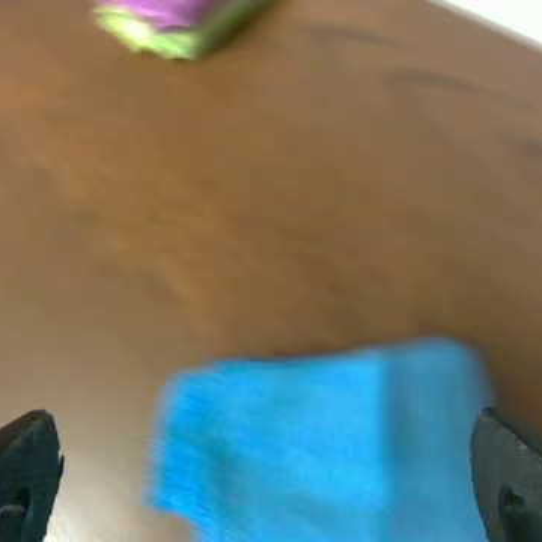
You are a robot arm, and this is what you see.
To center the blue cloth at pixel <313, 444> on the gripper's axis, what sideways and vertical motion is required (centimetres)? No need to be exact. right: 2 cm; down: 9 cm
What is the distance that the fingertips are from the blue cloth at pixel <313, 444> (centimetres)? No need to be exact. 14 cm
